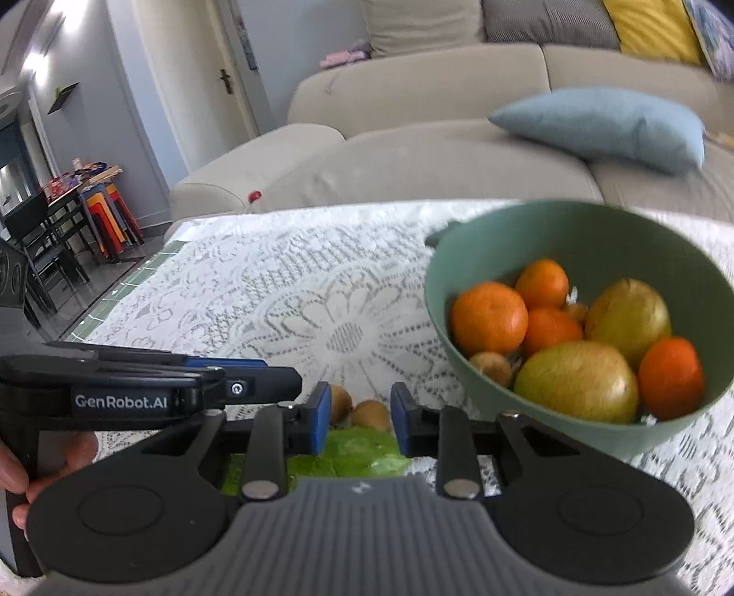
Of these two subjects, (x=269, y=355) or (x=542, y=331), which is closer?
(x=542, y=331)

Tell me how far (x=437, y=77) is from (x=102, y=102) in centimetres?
238.8

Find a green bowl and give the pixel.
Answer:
(437, 316)

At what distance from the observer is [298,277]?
0.392 m

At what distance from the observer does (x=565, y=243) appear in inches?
9.12

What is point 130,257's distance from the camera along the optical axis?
217.5 centimetres

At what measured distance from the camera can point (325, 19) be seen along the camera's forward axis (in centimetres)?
106.1

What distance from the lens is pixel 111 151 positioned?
1924mm

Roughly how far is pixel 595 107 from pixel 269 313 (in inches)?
25.85

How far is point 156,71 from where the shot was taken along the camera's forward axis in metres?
1.674

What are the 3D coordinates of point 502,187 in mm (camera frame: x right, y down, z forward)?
(217, -188, 475)

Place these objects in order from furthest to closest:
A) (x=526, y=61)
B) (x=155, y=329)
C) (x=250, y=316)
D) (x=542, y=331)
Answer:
1. (x=526, y=61)
2. (x=155, y=329)
3. (x=250, y=316)
4. (x=542, y=331)

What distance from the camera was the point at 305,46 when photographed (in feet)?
3.860

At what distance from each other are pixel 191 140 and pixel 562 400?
9.078 feet

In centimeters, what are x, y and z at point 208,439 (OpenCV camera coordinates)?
(-3.7, 3.2, 7.4)

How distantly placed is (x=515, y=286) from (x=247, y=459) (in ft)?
0.756

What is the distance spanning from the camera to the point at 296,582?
0.034 metres

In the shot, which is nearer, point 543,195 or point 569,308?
point 569,308
